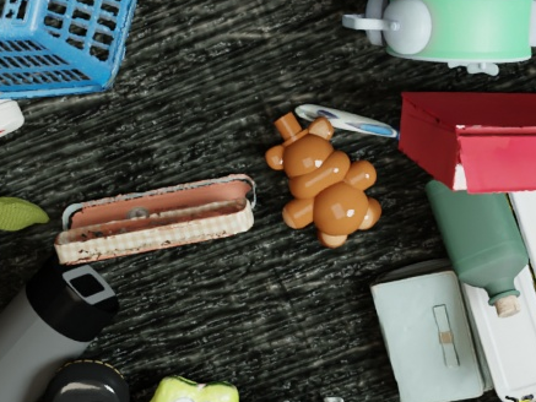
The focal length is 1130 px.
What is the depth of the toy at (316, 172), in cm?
102.9
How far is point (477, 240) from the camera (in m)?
0.94
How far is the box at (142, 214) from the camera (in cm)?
103.6
